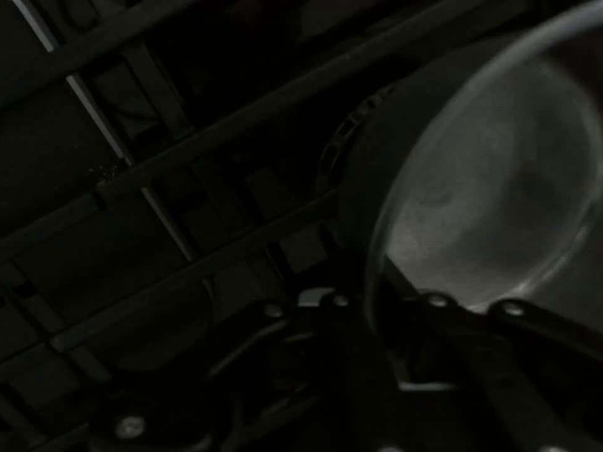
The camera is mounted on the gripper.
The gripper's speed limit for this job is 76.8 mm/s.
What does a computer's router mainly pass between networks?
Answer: Data packets
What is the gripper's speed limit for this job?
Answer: The speed limit is 76.8 mm/s.
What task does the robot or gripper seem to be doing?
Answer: Possibly handling a metal container
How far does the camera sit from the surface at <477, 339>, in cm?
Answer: 10 centimeters
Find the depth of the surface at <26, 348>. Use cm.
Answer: 22 centimeters
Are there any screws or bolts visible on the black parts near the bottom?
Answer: Yes, several screw heads can be seen there.
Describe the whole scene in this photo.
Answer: The photo is very dark. A round, hollow grey metal container fills much of the right side, with black gripper parts and screws along the bottom. On the left, dark bars cross at an angle, with a thin pale strip running between them.
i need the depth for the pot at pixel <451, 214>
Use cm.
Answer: 22 centimeters
